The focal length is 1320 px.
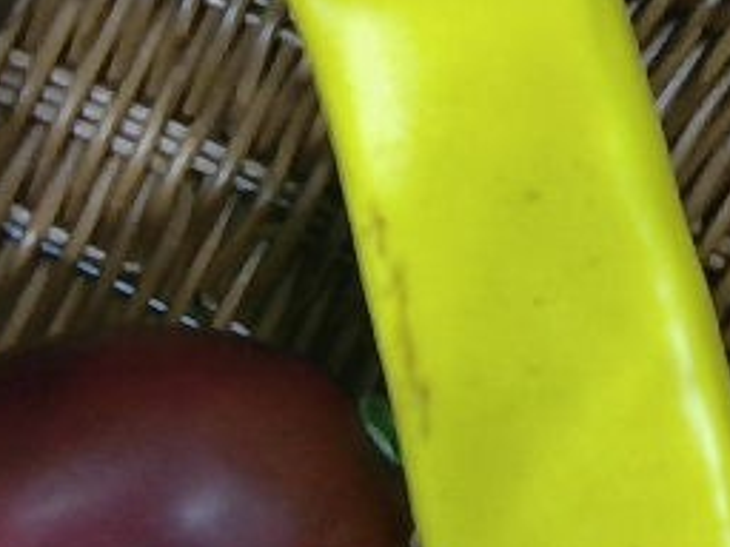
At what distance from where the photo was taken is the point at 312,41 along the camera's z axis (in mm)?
124

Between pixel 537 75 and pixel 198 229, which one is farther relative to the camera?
pixel 198 229

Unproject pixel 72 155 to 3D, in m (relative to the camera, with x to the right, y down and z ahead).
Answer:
(-0.040, -0.017, 0.190)

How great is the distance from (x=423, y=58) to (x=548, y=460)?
3.9 cm

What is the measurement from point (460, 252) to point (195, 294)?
81mm

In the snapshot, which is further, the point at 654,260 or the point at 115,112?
the point at 115,112

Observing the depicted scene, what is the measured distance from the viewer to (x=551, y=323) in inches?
4.85

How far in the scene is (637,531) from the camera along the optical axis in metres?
0.124

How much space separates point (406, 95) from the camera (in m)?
0.123

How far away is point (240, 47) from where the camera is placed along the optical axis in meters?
0.182

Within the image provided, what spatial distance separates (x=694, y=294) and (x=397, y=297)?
0.028 metres

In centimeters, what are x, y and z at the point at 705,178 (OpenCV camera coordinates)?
(4.9, -1.3, 18.5)

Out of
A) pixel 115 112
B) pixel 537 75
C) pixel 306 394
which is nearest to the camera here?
pixel 537 75

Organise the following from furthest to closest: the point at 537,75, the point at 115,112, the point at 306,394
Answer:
the point at 115,112
the point at 306,394
the point at 537,75

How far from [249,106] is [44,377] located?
0.047 metres

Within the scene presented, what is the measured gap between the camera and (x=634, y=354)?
0.401ft

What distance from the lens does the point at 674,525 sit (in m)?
0.123

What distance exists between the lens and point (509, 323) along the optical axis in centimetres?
12.4

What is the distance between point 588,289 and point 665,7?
70 millimetres

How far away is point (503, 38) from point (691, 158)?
72 millimetres

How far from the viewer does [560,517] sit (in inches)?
4.92

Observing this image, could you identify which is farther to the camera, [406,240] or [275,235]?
[275,235]

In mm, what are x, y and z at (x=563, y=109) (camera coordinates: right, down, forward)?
(18, -15, 121)
